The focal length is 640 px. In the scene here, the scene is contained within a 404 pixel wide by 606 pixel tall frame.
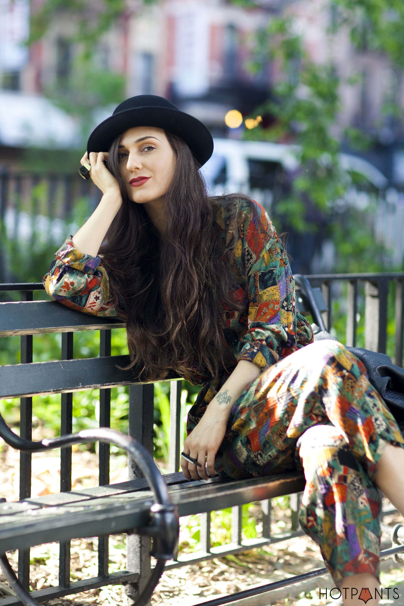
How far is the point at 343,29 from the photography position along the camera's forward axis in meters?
8.37

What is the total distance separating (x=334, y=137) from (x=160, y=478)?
6.82 metres

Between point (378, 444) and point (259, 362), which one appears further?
point (259, 362)

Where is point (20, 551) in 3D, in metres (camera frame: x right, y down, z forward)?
(-0.59, 0.81, 2.08)

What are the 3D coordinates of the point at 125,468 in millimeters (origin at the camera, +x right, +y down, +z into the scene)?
(-400, 865, 3336)

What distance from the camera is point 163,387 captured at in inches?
151

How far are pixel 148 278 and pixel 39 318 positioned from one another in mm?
458

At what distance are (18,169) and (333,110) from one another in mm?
4271

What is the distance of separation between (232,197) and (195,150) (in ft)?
0.77

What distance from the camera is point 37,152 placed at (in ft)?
27.6

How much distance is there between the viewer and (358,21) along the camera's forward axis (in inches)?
315

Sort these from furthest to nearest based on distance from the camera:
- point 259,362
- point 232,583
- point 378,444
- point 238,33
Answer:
point 238,33 → point 232,583 → point 259,362 → point 378,444

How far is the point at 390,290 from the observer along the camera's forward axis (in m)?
6.73

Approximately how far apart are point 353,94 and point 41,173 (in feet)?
58.0

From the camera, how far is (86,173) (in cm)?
242

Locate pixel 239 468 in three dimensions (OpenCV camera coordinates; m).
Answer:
(0.11, 0.50, 1.92)

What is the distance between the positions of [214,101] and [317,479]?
59.2ft

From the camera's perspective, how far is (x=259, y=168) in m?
11.1

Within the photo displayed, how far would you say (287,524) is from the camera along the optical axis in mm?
3283

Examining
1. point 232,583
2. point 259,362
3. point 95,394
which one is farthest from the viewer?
point 95,394

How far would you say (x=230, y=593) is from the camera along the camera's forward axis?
259 centimetres

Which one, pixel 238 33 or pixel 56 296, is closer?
pixel 56 296

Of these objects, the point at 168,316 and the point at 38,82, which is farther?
the point at 38,82
